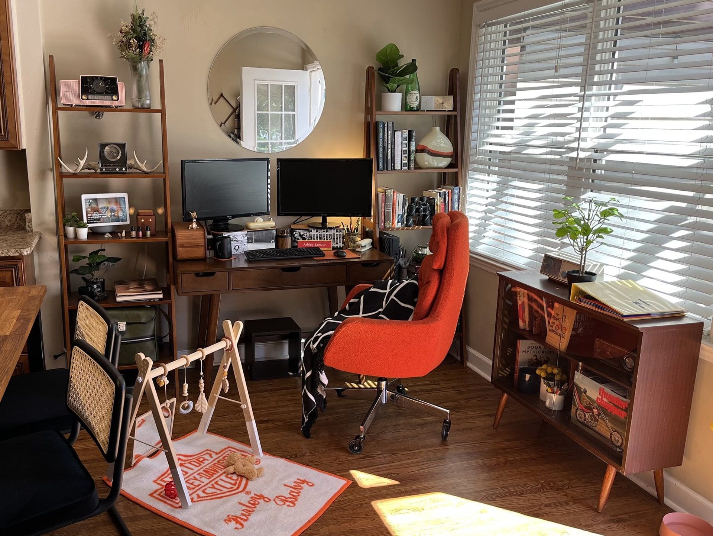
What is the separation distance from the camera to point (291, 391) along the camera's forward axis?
3557mm

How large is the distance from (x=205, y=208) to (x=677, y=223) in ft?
7.66

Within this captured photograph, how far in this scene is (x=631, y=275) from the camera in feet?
9.25

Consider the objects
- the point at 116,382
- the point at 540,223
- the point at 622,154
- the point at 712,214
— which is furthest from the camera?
the point at 540,223

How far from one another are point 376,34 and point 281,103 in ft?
2.45

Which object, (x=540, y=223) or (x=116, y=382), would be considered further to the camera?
(x=540, y=223)

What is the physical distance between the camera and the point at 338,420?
3.21 metres

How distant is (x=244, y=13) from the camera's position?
3623 mm

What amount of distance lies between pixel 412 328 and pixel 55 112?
2010mm

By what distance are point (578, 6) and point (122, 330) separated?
2788mm

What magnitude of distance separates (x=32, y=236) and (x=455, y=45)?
109 inches

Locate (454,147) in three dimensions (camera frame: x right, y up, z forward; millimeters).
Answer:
(617, 760, 4000)

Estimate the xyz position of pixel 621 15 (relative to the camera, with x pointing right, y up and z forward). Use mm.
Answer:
(1159, 1106, 2783)

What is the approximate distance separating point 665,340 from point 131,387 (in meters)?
2.60

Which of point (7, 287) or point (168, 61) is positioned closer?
point (7, 287)

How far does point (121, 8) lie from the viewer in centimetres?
339

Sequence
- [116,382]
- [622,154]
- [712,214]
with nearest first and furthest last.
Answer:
[116,382] → [712,214] → [622,154]

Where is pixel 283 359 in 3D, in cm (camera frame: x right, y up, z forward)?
(-43, -54, 375)

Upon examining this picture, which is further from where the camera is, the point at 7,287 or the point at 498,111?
the point at 498,111

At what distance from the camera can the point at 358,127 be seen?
13.1 ft

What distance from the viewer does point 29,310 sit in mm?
2383

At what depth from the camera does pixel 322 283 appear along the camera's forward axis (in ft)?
11.6

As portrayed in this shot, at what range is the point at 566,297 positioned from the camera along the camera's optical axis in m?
2.66
